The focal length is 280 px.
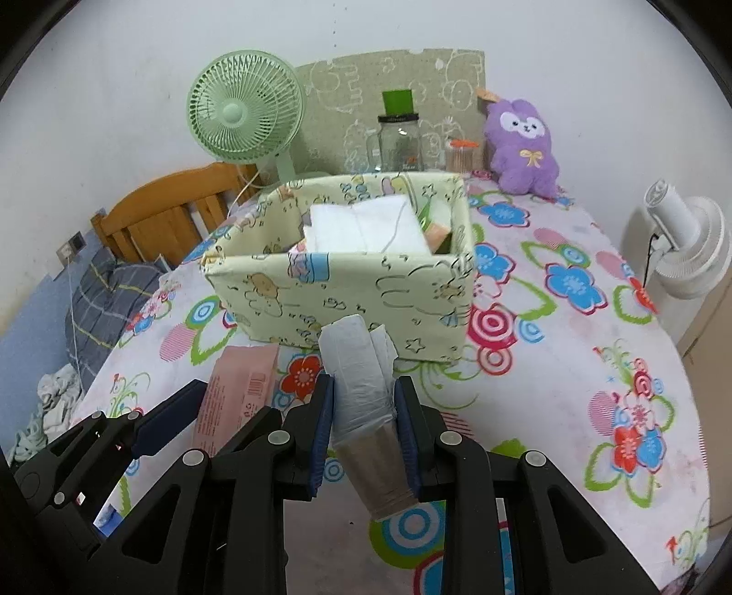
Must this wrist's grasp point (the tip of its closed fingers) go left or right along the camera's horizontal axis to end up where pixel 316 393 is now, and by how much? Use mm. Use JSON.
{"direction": "left", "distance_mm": 19}

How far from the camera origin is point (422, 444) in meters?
0.075

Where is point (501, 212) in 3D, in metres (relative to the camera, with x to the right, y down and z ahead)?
(0.208, -0.154, 0.372)

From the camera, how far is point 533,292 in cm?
24.6

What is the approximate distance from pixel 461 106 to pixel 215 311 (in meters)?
0.585

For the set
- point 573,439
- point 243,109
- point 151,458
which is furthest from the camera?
point 243,109

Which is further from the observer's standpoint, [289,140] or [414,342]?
[289,140]

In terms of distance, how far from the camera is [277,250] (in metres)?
0.278

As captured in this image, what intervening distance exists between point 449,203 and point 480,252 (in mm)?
84

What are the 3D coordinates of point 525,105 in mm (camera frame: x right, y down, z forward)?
(322, -416, 375)

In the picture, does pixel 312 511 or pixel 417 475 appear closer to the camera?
pixel 417 475

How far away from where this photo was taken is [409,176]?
250 millimetres

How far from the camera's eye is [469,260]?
141 mm

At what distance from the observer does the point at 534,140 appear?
36.1 cm

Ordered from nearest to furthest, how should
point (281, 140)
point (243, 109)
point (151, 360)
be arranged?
1. point (151, 360)
2. point (243, 109)
3. point (281, 140)

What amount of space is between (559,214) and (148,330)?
25.22 inches

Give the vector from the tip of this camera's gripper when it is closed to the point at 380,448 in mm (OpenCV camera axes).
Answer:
(6, 19, -23)

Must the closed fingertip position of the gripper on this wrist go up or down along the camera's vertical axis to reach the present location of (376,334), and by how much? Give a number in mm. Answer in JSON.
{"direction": "up", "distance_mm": 27}

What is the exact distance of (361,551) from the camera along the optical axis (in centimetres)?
12.2

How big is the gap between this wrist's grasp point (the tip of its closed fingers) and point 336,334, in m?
0.031

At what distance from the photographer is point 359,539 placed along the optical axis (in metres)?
0.128

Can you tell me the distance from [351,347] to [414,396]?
3.9 cm

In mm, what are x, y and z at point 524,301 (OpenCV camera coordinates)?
(155, -12, 240)

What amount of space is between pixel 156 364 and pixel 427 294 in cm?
29.7

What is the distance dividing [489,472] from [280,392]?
18.4cm

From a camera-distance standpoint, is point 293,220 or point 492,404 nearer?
point 492,404

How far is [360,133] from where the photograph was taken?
1.739ft
